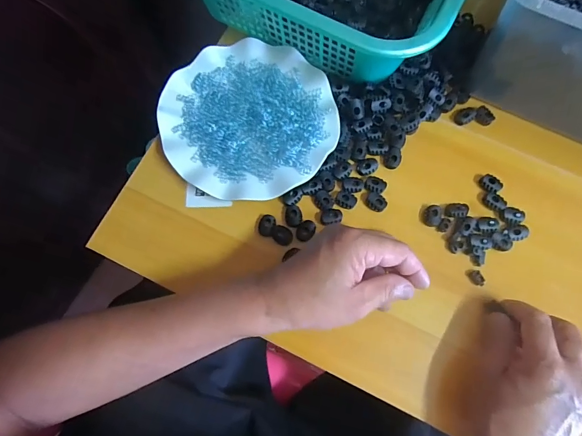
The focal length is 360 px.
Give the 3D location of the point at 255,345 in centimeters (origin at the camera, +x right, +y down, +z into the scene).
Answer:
(-4.5, 16.0, 45.0)

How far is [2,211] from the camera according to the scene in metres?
0.655

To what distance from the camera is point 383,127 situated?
1.301 feet

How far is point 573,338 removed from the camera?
29.4 cm

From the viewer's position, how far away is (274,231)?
1.212 ft

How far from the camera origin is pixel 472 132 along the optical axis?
1.328ft

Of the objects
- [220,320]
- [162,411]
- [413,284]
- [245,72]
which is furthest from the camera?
[245,72]

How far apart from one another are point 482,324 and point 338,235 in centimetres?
18.8

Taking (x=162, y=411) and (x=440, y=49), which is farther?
(x=440, y=49)

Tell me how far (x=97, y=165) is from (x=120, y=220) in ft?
1.404

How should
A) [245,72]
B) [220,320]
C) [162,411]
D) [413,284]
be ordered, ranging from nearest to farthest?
[220,320] < [413,284] < [162,411] < [245,72]

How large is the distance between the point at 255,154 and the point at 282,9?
139 mm

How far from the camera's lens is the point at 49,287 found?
80.2 cm

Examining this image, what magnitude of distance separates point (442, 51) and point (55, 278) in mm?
865

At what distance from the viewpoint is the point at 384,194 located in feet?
1.259

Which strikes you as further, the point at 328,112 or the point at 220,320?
the point at 328,112

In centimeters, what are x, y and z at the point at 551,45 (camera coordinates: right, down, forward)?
(22.3, -14.7, 31.5)

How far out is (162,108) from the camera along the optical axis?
1.268 feet

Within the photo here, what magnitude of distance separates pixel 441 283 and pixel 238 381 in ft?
0.864

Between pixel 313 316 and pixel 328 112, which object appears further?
pixel 328 112

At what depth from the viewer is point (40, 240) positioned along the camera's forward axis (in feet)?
2.462

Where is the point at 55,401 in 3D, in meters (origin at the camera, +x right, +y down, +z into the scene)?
(-0.169, 0.133, 0.257)

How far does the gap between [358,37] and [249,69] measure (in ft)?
0.429
